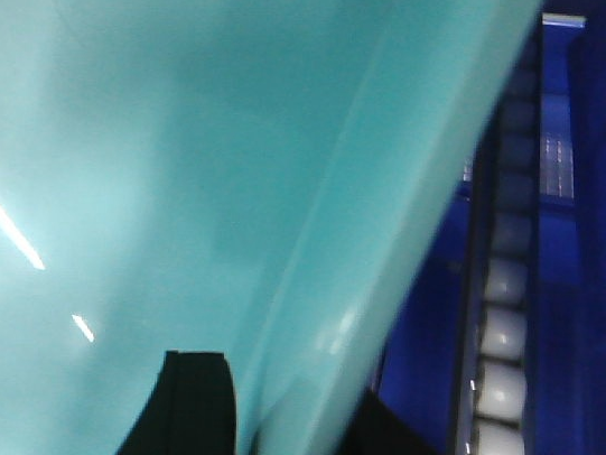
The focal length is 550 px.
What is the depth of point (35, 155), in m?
0.179
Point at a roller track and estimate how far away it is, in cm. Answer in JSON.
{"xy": [503, 349], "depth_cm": 31.3}
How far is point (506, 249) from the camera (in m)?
0.343
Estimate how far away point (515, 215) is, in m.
0.355
